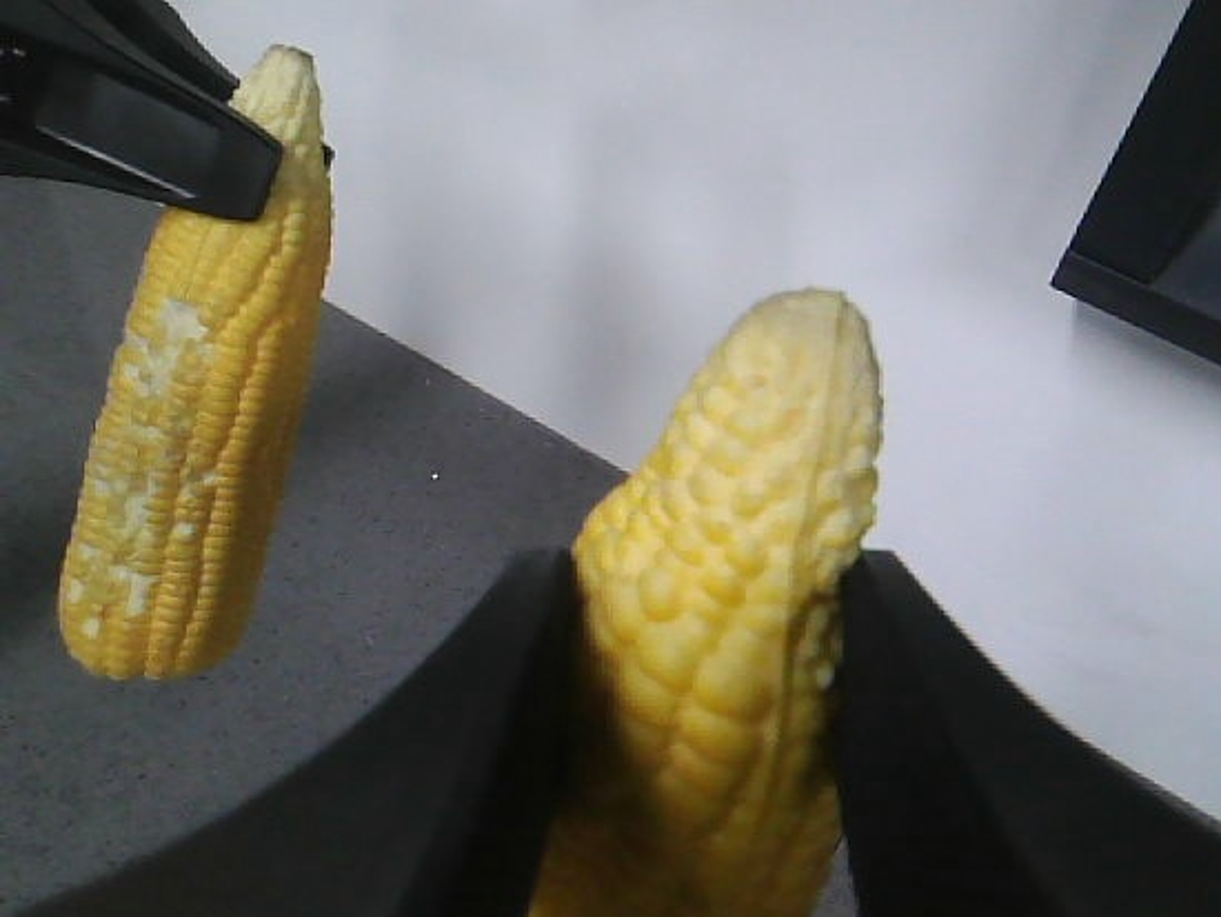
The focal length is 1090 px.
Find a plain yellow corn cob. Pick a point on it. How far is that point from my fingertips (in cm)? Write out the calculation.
Where the fingertips would meet: pixel (709, 633), depth: about 12.0 cm
Plain yellow corn cob: pixel (194, 434), depth: about 29.4 cm
Forward = object depth - fingertip depth = 29.4 - 12.0 = 17.4 cm
Right of the fingertips: about -13.7 cm
Down from the fingertips: about -1.0 cm
Straight-line distance = sqrt(forward^2 + right^2 + down^2) = sqrt(17.4^2 + (-13.7)^2 + (-1.0)^2) = 22.2 cm
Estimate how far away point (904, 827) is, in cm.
6.8
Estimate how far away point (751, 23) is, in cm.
55.6
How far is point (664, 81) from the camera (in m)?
0.598
